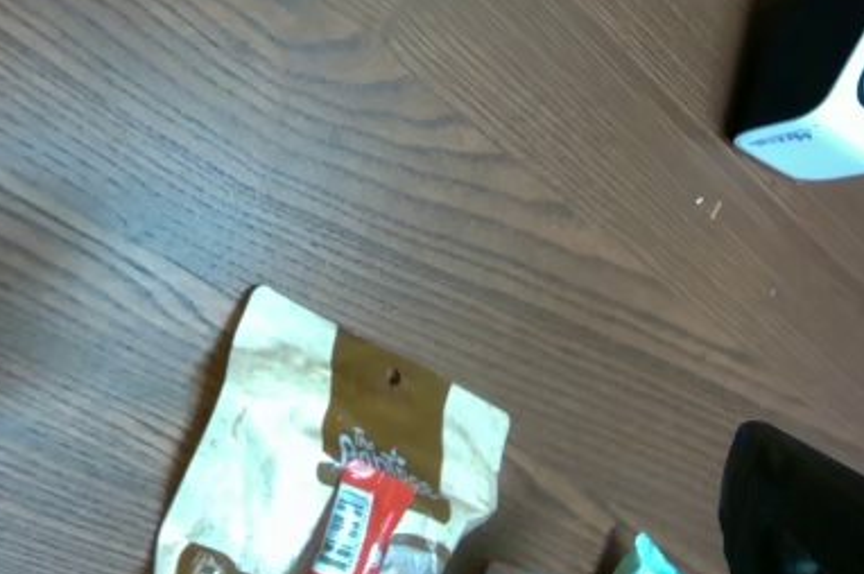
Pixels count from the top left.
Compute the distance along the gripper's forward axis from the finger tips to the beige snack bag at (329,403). roughly 0.151 metres
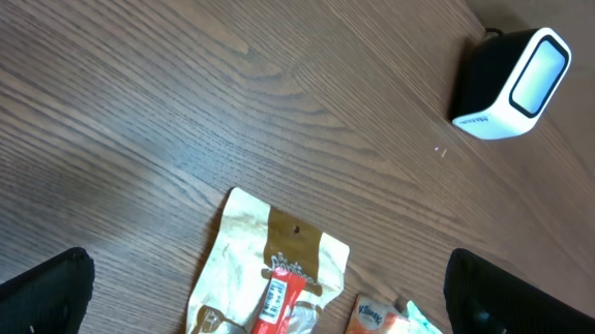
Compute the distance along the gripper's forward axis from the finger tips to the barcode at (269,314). roughly 0.111 metres
